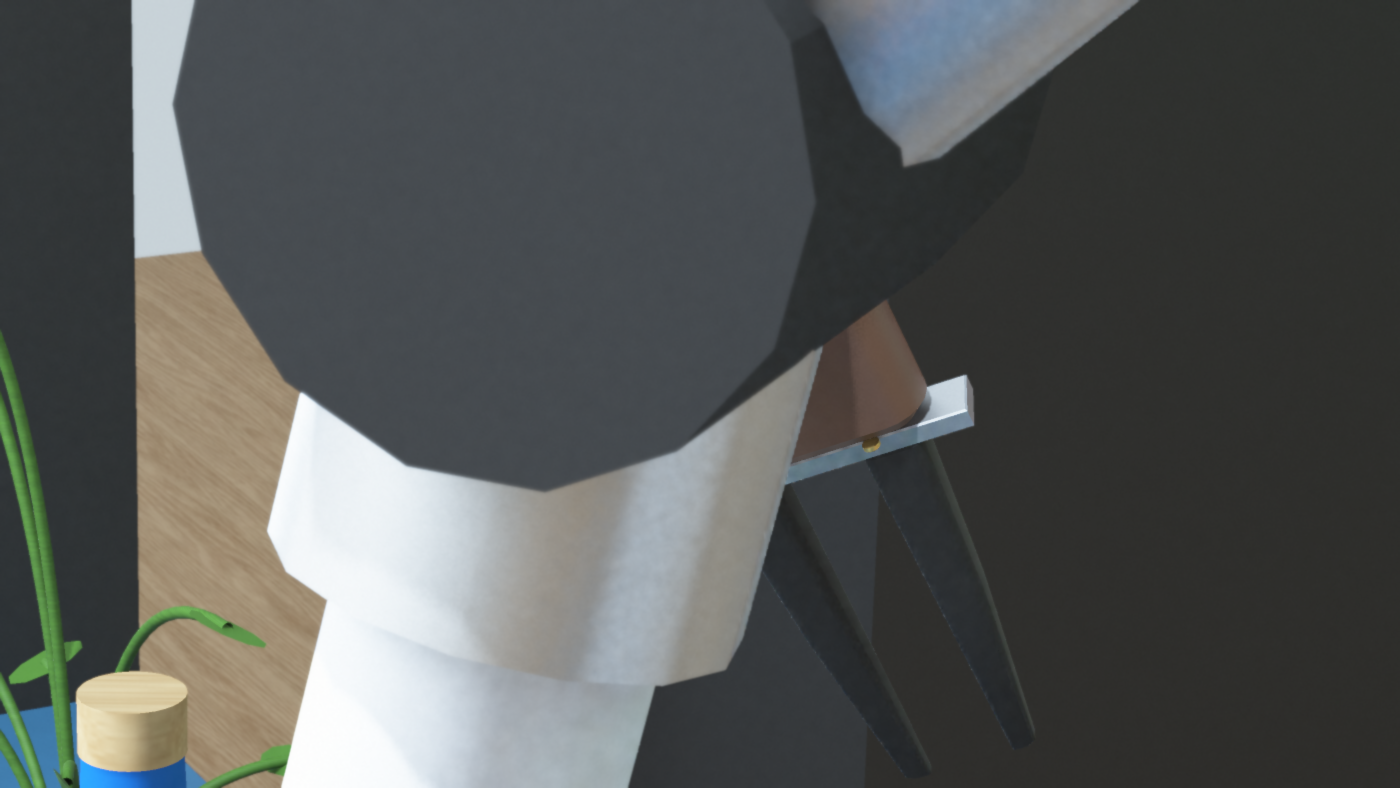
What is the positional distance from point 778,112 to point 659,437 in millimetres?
43

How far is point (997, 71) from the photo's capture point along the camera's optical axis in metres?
0.460

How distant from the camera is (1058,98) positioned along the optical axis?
185.6 cm

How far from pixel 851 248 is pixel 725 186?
0.024 m

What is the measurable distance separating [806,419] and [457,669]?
550 millimetres

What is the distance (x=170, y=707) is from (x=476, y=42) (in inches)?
25.26

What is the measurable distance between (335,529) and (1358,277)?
1.532 metres

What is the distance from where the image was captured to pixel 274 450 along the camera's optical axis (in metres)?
4.901

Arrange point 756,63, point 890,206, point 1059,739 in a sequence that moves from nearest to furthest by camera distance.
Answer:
point 756,63 → point 890,206 → point 1059,739

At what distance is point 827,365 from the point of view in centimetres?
103.4

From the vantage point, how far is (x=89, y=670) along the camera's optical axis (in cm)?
184.7

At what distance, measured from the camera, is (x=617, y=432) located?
0.464 metres

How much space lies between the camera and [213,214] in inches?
18.78

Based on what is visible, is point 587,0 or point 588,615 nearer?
point 587,0

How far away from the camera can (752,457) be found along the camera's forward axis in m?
0.494

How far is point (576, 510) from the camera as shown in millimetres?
483

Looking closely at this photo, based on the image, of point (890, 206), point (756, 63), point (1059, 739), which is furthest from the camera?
point (1059, 739)

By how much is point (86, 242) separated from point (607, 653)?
1324 millimetres

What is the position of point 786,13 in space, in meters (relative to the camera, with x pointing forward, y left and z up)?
(0.444, -0.010, 0.043)

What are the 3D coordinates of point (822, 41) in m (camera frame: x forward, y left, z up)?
(0.450, -0.014, 0.040)

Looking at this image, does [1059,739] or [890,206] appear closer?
[890,206]

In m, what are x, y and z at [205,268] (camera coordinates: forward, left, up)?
(5.640, 0.703, 0.178)
